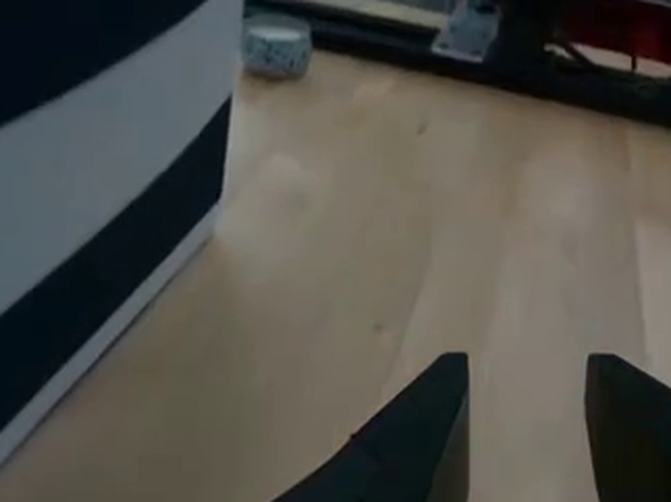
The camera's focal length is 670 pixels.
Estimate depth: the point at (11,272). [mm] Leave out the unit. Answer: 224
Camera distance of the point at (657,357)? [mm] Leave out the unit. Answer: 337
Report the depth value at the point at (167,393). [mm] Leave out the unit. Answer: 312
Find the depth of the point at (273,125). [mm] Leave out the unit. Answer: 523
